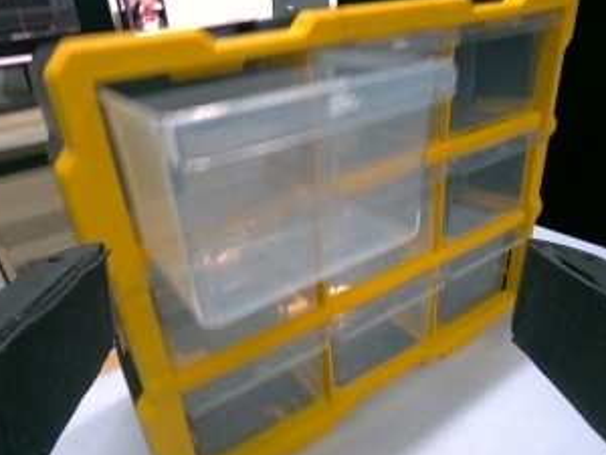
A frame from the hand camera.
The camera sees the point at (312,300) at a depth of 0.32 m.
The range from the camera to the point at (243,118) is 0.13 m.
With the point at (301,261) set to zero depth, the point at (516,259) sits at 0.28 m.
